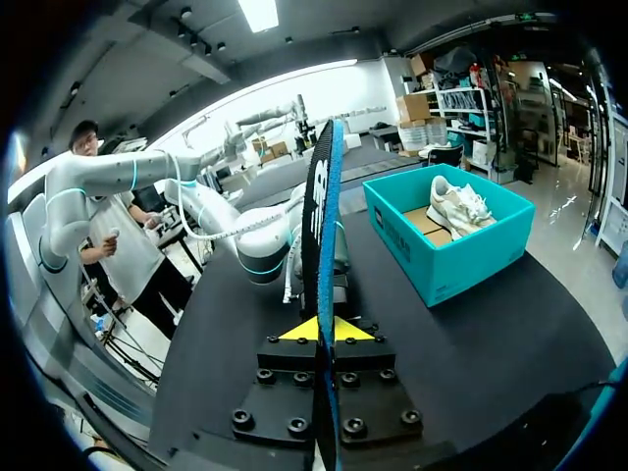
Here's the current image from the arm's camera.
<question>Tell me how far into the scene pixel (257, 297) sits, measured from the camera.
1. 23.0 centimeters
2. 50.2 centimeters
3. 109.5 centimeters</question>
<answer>2</answer>
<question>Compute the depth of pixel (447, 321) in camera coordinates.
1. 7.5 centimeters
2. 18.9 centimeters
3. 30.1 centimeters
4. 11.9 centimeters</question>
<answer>3</answer>
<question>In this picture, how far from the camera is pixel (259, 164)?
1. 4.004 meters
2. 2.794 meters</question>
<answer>1</answer>
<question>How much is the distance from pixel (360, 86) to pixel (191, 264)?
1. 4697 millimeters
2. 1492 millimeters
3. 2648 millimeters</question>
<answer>1</answer>
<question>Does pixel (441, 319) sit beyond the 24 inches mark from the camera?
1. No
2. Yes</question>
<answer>1</answer>
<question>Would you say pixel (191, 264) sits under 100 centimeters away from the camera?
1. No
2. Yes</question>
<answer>1</answer>
